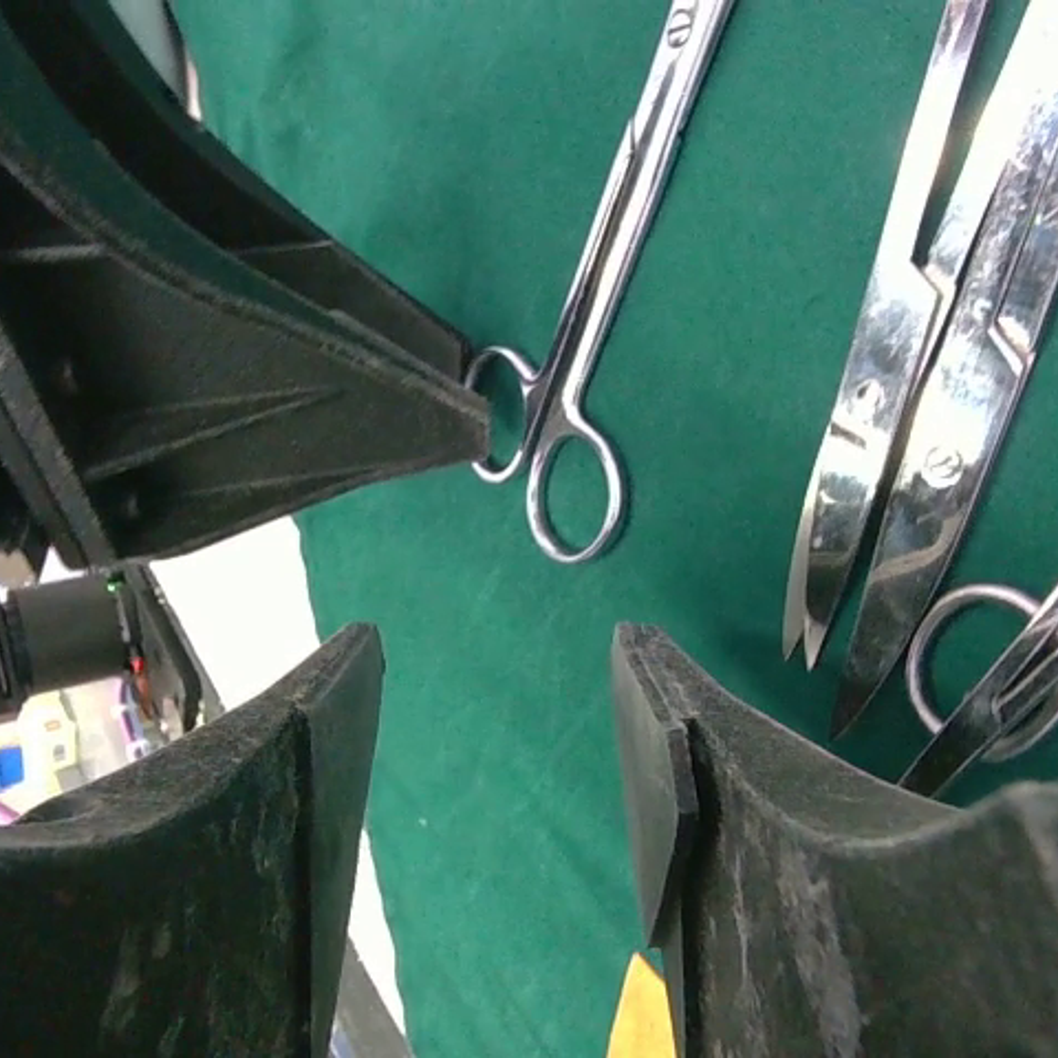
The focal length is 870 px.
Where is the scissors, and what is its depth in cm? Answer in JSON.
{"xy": [554, 391], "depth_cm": 18.0}
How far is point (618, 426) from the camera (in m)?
0.17
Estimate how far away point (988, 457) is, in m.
0.11
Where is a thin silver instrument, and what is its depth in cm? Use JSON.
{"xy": [968, 395], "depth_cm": 11.3}
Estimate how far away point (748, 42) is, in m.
0.13
